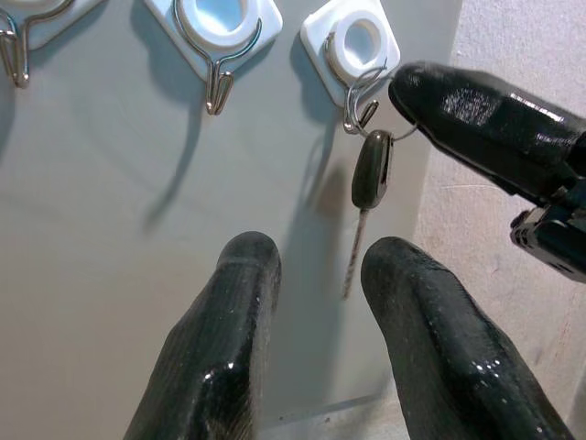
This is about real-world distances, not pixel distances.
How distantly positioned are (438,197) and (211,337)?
0.206m

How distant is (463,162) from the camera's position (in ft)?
0.473

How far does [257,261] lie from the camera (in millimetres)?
80

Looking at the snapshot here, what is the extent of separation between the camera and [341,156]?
0.186 metres

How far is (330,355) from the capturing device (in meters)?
0.218

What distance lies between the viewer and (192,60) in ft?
0.466

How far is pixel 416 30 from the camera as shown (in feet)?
0.608

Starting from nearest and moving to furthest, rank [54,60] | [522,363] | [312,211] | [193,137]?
1. [522,363]
2. [54,60]
3. [193,137]
4. [312,211]

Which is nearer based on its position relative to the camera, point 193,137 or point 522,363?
point 522,363

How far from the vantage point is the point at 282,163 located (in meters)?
0.173

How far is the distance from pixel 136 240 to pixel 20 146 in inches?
1.99

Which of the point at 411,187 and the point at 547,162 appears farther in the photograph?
the point at 411,187

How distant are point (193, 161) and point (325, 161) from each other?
2.52 inches

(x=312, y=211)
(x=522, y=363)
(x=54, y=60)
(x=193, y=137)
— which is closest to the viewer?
(x=522, y=363)

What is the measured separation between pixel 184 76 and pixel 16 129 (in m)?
0.060

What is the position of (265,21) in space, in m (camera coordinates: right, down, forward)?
(-0.012, -0.078, 0.148)

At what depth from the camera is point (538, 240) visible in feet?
0.429

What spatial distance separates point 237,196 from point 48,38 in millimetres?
86

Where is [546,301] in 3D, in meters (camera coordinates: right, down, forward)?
(0.230, 0.075, 0.341)

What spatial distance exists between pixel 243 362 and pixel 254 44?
128mm

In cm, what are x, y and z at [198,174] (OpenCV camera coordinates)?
(-4.1, -1.9, 15.6)

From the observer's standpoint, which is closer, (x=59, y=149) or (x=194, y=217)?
(x=59, y=149)

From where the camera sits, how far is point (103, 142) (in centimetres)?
13.6
